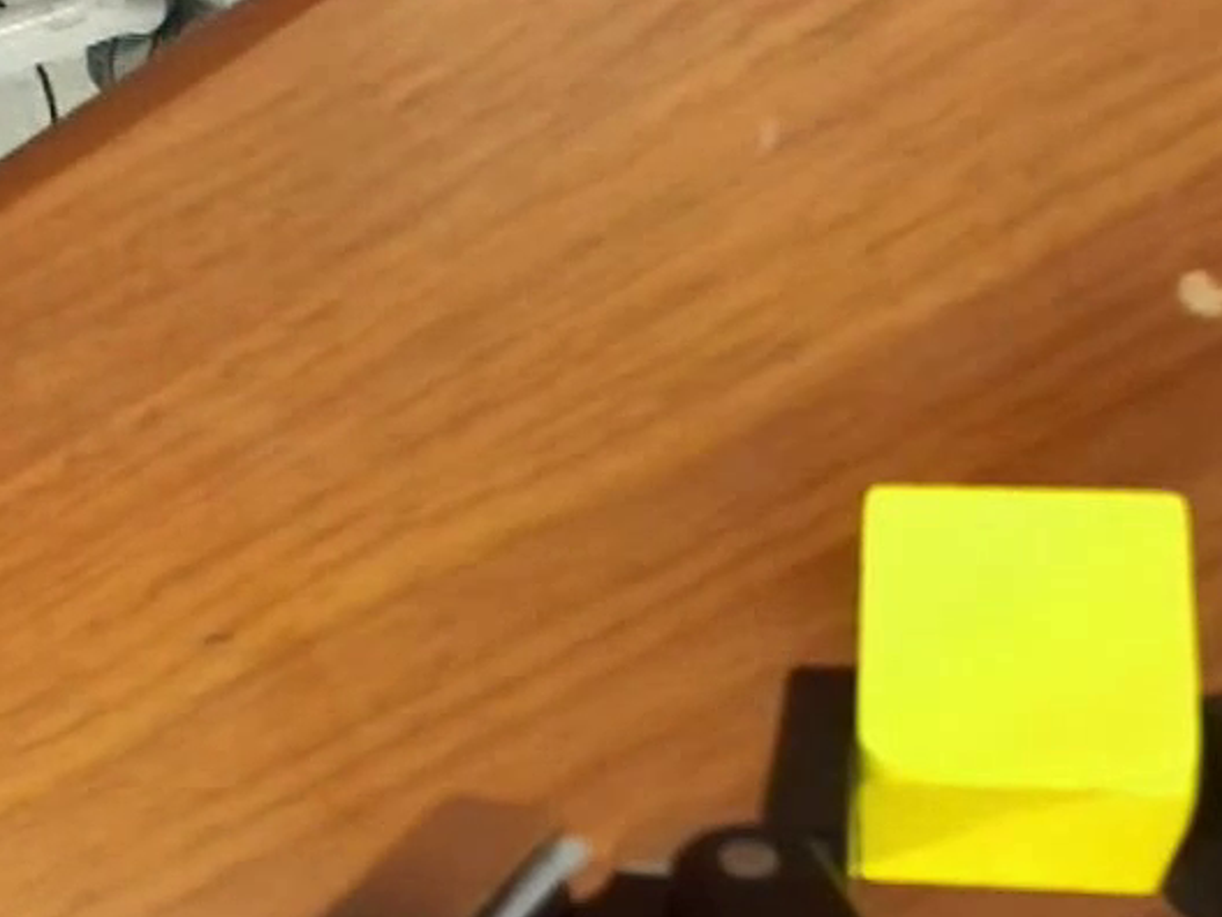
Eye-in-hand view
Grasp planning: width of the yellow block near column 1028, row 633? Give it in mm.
29 mm wide.
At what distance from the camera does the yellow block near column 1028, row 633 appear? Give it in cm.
The depth is 14.9 cm.
